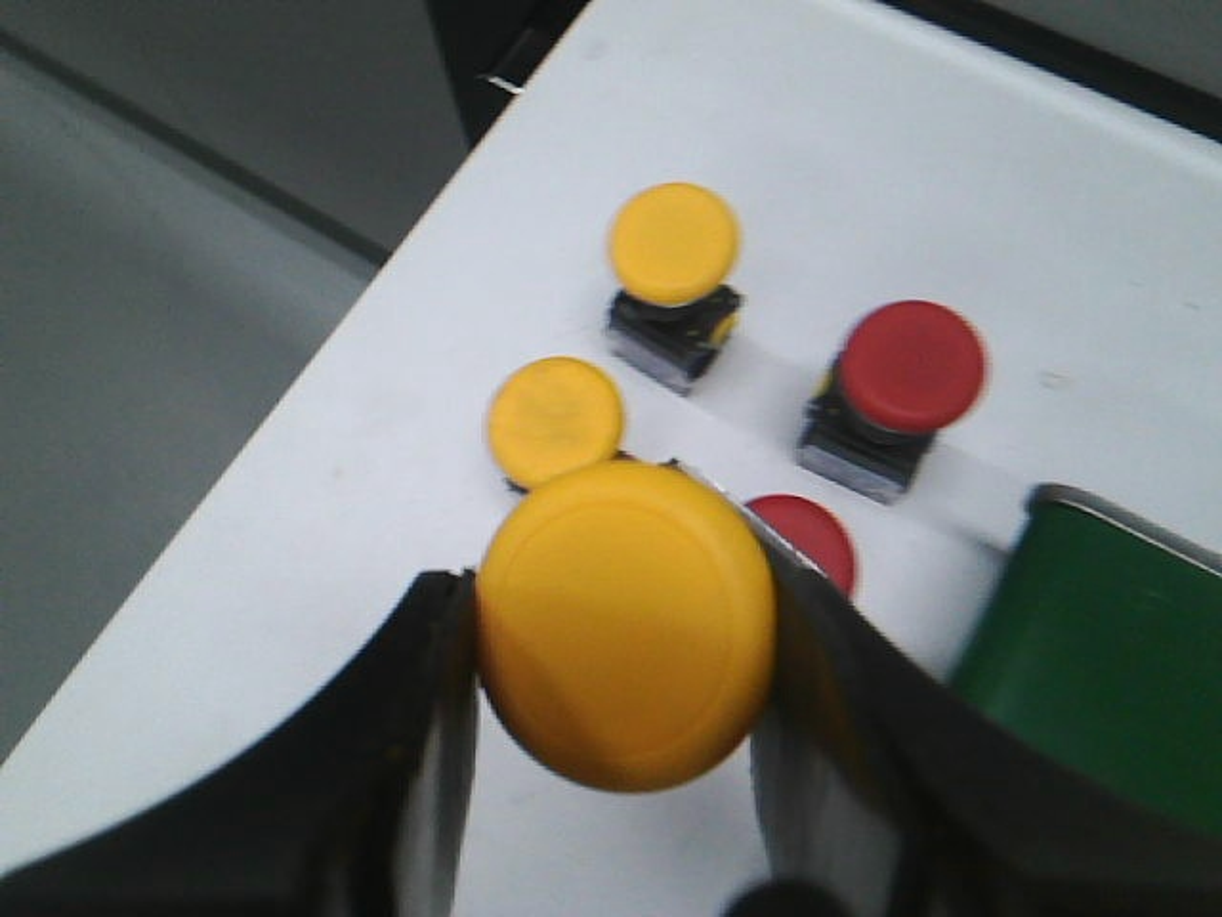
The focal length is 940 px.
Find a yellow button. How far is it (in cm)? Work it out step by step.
Pixel: (627, 623)
Endpoints: (619, 461), (635, 793)
Apparent span = √((635 − 619)² + (793 − 461)²) = 332 px
Real span ≈ 3.9 cm
Distance = focal length × real span / apparent span = 940 × 3.9 / 332 = 11.0 cm
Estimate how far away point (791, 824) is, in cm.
10.7
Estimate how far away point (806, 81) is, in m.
0.374
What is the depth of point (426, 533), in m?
0.321
